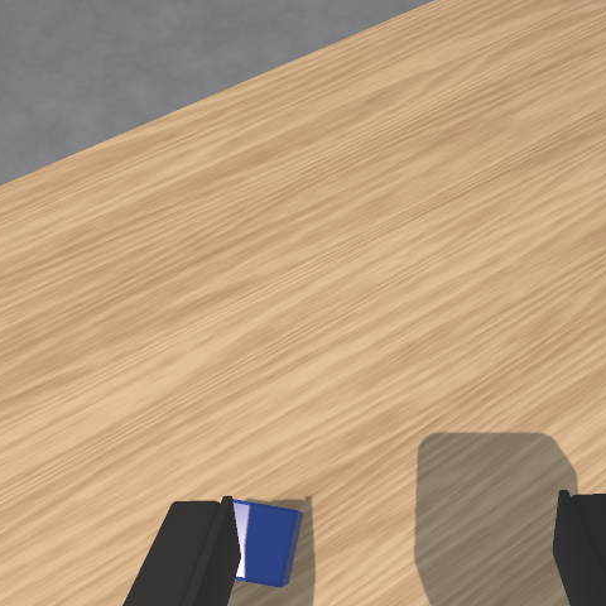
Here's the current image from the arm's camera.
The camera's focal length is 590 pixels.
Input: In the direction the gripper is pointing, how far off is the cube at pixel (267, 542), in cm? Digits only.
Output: 3
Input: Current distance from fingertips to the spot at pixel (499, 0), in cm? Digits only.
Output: 24
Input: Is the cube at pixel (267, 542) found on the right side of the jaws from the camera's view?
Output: no
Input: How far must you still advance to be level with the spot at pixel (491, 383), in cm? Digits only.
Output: 8
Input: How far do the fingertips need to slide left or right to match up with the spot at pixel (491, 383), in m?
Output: 0.03 right
